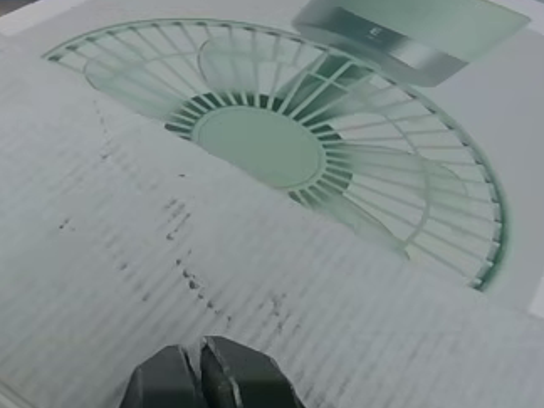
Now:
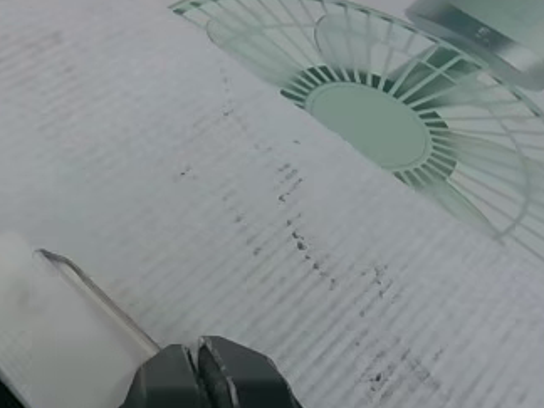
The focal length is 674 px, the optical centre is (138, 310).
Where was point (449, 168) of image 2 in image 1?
[345, 181]
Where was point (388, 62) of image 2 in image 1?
[276, 79]
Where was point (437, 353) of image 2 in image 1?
[342, 384]
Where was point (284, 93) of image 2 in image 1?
[168, 126]
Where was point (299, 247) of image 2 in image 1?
[191, 287]
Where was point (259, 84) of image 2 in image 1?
[141, 121]
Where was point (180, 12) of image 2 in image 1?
[55, 59]
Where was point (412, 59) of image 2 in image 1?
[301, 72]
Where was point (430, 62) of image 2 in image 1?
[320, 73]
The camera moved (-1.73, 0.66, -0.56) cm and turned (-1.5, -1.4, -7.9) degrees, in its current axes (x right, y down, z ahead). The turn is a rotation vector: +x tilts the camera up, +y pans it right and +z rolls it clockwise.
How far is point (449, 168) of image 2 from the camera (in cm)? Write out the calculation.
Same point in image 1: (345, 181)
Lens distortion: small
Without the rotation = (345, 181) rotated by (1.5, 1.4, 7.9) degrees = (381, 193)
Disparity in x = 381 - 449 = -68 px
Pixels from centre = 381 - 138 = 243 px
Depth = (focal length * move right - pixels from centre * move ahead) / disparity = (674 * (-1.73) - 243 * (-0.56)) / (-68) = (-1166.02 - (-136.08)) / (-68) = -1029.94 / (-68) = 15.1 cm
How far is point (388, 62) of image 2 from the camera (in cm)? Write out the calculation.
Same point in image 1: (276, 79)
Lens distortion: small
Without the rotation = (276, 79) rotated by (1.5, 1.4, 7.9) degrees = (327, 80)
Disparity in x = 327 - 388 = -61 px
Pixels from centre = 327 - 138 = 189 px
Depth = (focal length * move right - pixels from centre * move ahead) / disparity = (674 * (-1.73) - 189 * (-0.56)) / (-61) = (-1166.02 - (-105.84)) / (-61) = -1060.18 / (-61) = 17.4 cm
